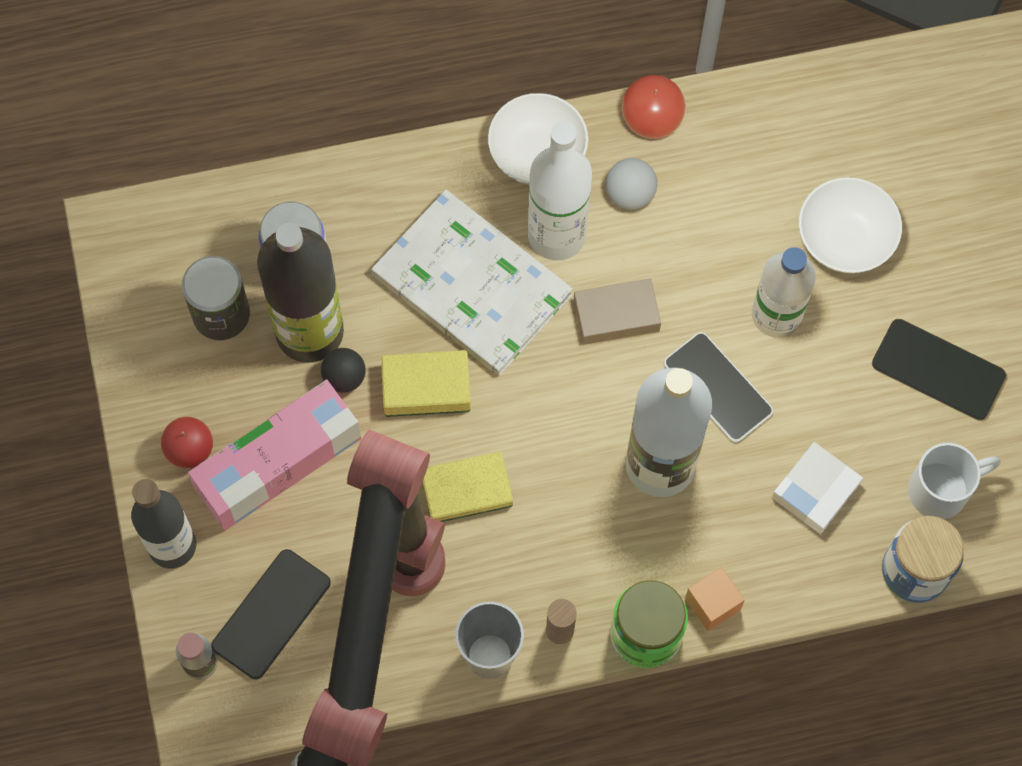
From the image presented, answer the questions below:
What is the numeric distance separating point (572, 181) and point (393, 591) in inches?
21.49

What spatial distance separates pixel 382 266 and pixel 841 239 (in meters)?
0.595

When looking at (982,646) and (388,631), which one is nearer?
(388,631)

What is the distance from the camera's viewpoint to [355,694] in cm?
233.9

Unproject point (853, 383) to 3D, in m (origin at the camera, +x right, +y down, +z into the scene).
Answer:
(0.435, 0.001, 2.923)

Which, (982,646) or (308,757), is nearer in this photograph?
(308,757)

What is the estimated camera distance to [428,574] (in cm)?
280.1

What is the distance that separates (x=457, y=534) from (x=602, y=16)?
1.344 m

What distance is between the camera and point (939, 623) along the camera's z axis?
3558 mm

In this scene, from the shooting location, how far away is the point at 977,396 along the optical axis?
2909 mm

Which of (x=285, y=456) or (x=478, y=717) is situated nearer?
(x=285, y=456)

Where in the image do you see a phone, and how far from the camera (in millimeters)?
(271, 614), 2811 millimeters

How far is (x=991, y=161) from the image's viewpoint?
9.931ft

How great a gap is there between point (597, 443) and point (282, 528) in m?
0.407

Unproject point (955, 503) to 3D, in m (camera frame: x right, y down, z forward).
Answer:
(0.541, 0.146, 2.800)

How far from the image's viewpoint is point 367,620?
2.350 metres

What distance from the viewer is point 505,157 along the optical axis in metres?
3.013

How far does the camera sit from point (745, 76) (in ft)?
10.059
